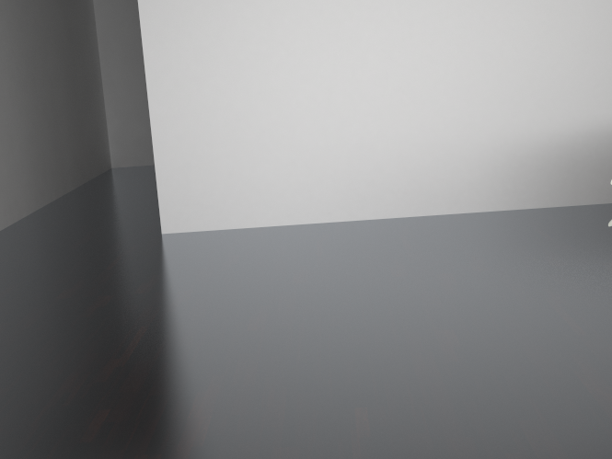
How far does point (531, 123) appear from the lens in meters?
5.63

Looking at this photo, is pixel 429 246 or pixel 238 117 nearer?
pixel 429 246

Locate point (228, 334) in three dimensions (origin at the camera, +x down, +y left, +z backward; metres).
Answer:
(0.47, 0.35, -3.66)

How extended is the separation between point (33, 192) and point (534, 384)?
5413 millimetres

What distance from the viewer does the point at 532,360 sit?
3129mm

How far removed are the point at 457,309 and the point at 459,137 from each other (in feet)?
7.16

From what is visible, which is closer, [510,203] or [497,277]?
[497,277]

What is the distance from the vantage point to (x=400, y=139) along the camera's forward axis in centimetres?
567

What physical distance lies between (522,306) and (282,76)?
8.52 ft

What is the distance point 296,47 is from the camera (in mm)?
5542

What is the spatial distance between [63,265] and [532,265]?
2.85 meters

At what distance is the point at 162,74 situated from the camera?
560 centimetres

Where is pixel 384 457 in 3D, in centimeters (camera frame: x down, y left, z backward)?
(68, -23, -249)

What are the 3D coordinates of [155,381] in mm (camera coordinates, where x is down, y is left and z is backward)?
(588, 584, -3189)

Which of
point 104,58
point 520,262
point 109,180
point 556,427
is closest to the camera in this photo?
point 556,427

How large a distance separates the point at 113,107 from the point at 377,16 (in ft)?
16.4

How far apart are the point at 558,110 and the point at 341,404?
3.48m

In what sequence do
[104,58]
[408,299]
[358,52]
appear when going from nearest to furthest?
1. [408,299]
2. [358,52]
3. [104,58]

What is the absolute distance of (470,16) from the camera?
18.0 ft

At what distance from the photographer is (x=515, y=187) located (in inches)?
225

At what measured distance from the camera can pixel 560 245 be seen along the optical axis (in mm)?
4737

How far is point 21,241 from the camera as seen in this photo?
596 cm

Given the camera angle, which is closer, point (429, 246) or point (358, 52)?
point (429, 246)
